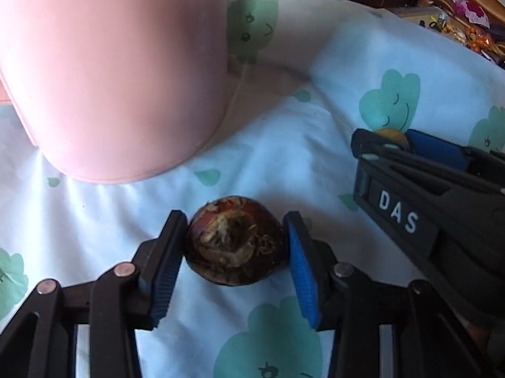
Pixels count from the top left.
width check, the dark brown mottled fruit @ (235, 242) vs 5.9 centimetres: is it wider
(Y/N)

N

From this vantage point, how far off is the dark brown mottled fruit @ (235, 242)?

Roughly 9.5 centimetres.

